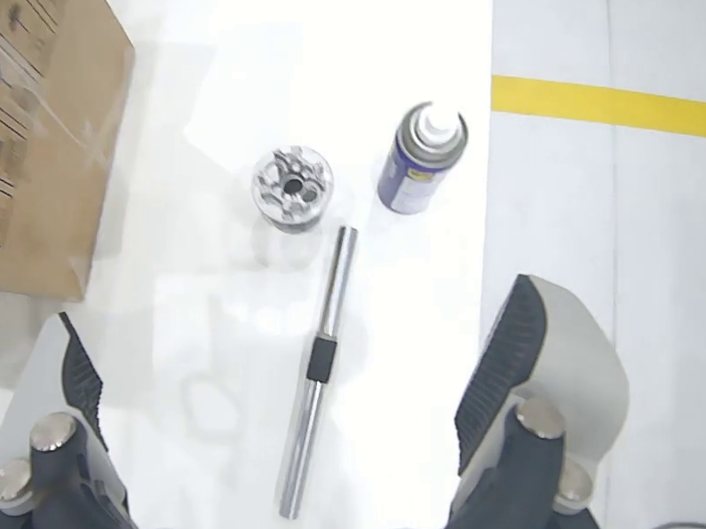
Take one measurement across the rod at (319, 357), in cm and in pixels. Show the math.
True span ≈ 22.1 cm
Edges: (283, 517), (350, 227)
Span in the image = √((350 − 283)² + (517 − 227)²) = 298 px
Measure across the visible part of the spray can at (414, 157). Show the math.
True span ≈ 4.0 cm
Edges: (391, 147), (449, 172)
Span in the image = √((449 − 391)² + (172 − 147)²) = 63 px
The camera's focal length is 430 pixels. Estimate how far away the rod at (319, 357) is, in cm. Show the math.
Distance from the camera = focal length × true span / span in the image = 430 × 22.1 / 298 = 31.9 cm
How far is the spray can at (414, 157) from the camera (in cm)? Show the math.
Distance from the camera = focal length × true span / span in the image = 430 × 4.0 / 63 = 27.3 cm
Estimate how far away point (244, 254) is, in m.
0.359
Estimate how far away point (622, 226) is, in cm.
95.3
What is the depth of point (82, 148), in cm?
33.0
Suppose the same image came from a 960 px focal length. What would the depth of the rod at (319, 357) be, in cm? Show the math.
Distance from the camera = focal length × true span / span in the image = 960 × 22.1 / 298 = 71.2 cm
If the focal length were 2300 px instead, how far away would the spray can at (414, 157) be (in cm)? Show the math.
Distance from the camera = focal length × true span / span in the image = 2300 × 4.0 / 63 = 146.0 cm
